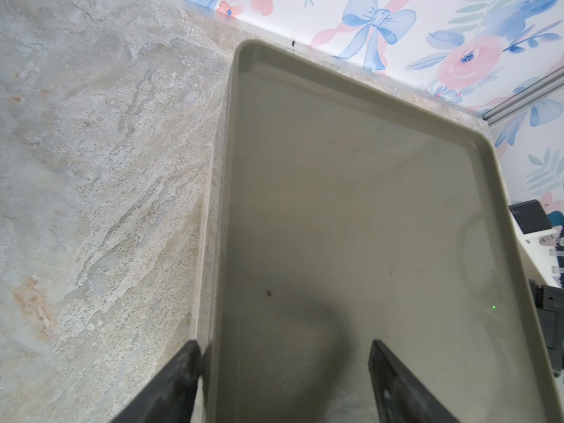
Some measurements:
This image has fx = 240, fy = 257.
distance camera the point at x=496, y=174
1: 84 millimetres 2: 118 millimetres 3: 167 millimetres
3
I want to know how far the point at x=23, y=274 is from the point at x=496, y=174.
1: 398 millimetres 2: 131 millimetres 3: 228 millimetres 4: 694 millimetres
1
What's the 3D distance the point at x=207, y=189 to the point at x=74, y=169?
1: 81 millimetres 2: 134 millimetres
2
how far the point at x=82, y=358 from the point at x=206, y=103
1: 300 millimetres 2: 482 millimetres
1
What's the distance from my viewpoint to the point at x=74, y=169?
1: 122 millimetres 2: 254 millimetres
2
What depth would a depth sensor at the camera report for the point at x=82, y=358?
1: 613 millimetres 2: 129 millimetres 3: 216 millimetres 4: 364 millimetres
3
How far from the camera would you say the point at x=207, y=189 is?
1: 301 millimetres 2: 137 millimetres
1
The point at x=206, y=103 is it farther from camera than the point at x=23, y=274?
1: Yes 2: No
1
